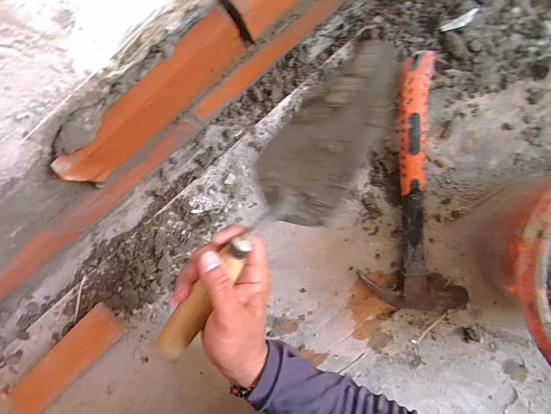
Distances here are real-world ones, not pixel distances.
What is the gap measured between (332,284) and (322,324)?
2.27 inches

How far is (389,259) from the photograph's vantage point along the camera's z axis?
38.6 centimetres

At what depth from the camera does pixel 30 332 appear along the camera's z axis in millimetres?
464

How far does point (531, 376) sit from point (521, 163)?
269mm

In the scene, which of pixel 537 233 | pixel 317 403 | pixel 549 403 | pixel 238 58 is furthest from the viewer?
pixel 549 403

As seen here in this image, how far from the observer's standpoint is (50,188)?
0.35 m

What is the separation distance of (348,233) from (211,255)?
0.22 meters

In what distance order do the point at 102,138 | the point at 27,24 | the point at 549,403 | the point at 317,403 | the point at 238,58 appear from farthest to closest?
the point at 549,403, the point at 238,58, the point at 102,138, the point at 317,403, the point at 27,24

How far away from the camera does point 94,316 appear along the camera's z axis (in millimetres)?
425

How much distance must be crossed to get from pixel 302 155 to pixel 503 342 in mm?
365

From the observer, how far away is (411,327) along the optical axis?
38.9 centimetres

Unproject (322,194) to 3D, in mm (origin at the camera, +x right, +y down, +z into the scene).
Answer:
(40, -11, 248)

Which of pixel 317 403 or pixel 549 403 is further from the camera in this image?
pixel 549 403

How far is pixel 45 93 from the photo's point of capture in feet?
0.80

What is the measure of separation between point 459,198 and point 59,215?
52.4 cm

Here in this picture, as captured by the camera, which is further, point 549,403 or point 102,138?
point 549,403

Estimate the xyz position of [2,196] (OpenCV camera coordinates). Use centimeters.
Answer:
(-29.4, -1.1, 31.2)

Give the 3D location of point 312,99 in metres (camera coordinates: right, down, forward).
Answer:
(0.027, -0.080, 0.217)

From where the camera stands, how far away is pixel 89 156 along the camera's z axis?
0.978 ft

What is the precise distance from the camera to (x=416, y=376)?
39.0cm

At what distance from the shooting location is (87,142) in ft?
0.94

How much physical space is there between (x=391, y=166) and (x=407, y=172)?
2.8 cm

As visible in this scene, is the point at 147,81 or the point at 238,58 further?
the point at 238,58
